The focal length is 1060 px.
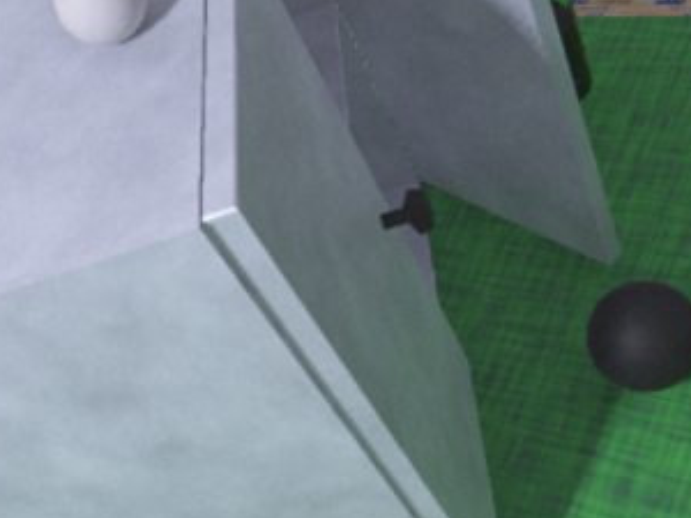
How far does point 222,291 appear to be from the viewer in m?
0.398

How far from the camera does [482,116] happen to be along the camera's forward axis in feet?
2.469

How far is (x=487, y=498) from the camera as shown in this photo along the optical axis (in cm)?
68.8

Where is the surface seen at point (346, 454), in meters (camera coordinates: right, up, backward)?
(0.000, -0.092, -0.493)

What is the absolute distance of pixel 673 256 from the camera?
2.556 feet

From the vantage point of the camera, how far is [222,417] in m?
0.463

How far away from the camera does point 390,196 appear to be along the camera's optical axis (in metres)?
0.912

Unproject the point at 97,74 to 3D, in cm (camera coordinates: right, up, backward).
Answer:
(-10.8, 8.0, -45.9)

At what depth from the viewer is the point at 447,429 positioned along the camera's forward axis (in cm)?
62.9

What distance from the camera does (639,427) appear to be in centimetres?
70.6

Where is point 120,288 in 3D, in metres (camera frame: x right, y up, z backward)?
(-0.085, -0.011, -0.393)

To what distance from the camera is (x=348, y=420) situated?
1.569ft
